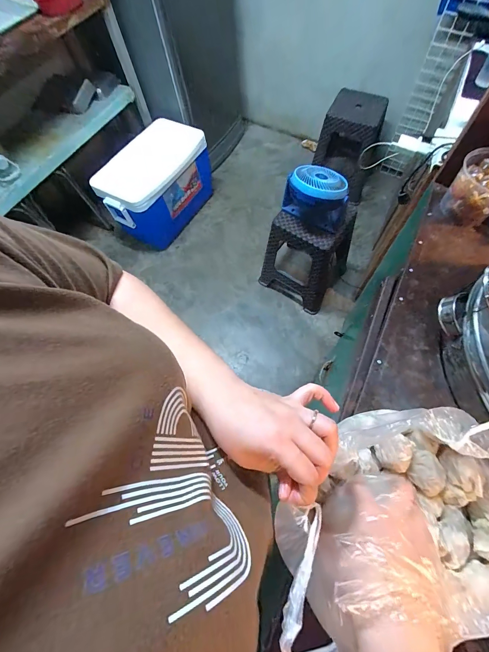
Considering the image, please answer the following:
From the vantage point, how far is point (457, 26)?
1.124m

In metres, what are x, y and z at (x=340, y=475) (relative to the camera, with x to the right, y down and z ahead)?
(0.109, 0.164, 0.344)

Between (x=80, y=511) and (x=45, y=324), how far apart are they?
0.345 feet

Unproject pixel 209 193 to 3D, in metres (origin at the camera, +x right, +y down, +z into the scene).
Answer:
(-0.223, -0.872, 1.864)

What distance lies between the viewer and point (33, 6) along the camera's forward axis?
1.191 meters

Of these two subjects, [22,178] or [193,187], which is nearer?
[22,178]

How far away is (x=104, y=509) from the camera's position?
0.569 feet

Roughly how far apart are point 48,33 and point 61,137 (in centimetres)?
46.7

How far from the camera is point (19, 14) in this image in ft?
4.116

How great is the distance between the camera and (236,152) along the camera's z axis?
2132mm

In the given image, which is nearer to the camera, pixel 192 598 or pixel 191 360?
pixel 192 598

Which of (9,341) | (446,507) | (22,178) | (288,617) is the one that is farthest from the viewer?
(22,178)

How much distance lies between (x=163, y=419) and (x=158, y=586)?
87mm

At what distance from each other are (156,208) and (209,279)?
1.609 ft

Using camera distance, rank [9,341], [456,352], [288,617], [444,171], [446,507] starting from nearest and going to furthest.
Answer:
[9,341] < [288,617] < [446,507] < [456,352] < [444,171]

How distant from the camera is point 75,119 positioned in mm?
1545

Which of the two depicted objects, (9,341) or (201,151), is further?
(201,151)

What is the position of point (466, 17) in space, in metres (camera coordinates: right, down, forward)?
(0.920, -1.282, 1.095)

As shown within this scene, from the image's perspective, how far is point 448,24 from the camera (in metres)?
1.136

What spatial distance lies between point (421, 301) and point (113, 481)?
21.70 inches

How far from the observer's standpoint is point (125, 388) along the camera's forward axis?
0.662 feet

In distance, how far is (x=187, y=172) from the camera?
1682mm

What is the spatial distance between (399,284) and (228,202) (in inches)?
61.48
